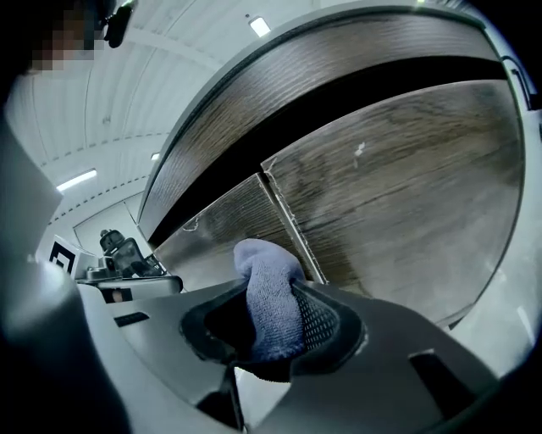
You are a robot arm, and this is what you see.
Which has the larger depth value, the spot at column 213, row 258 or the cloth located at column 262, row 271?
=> The spot at column 213, row 258
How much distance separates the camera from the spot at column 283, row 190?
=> About 10.4 cm
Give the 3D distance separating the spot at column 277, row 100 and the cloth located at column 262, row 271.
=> About 12.2 cm
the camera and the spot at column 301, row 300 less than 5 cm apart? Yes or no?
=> No
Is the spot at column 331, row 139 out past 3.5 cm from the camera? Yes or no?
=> Yes
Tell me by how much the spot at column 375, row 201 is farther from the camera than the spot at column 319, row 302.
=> About 2.2 cm
